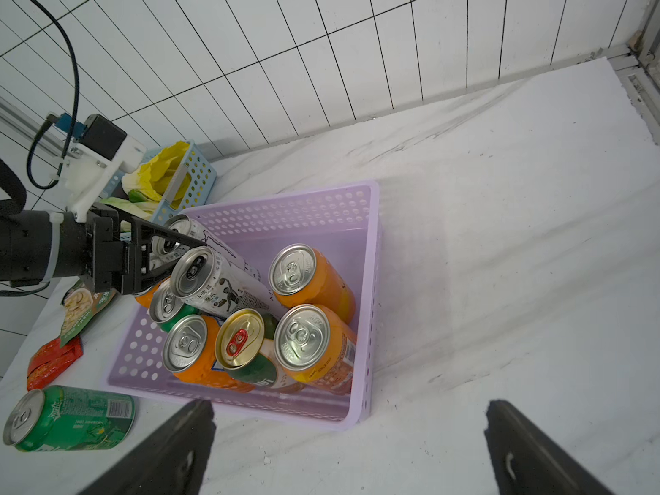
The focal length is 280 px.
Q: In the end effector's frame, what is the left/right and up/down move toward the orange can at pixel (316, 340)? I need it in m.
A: Aligning the claw with the orange can at pixel (316, 340) in the gripper's frame takes 0.03 meters left and 0.08 meters down.
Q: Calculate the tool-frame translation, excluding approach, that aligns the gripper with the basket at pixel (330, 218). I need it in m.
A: In the gripper's own frame, pointing the fingers straight at the basket at pixel (330, 218) calls for a shift of 0.03 meters left and 0.06 meters down.
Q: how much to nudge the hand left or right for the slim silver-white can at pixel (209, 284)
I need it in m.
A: I need to move sideways to line up with the slim silver-white can at pixel (209, 284), and the move is 0.14 meters left.
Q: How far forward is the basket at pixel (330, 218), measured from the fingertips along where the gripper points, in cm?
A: The approach-axis offset between the TCP and the basket at pixel (330, 218) is 33 centimeters.
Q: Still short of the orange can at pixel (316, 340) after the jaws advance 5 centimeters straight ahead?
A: yes
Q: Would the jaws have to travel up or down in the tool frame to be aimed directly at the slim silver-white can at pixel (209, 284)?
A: In the tool frame, the vertical direction toward the slim silver-white can at pixel (209, 284) is down.
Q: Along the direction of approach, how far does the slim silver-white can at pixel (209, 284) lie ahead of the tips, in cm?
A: Along where the gripper points, the separation between its tips and the slim silver-white can at pixel (209, 284) is 18 centimeters.
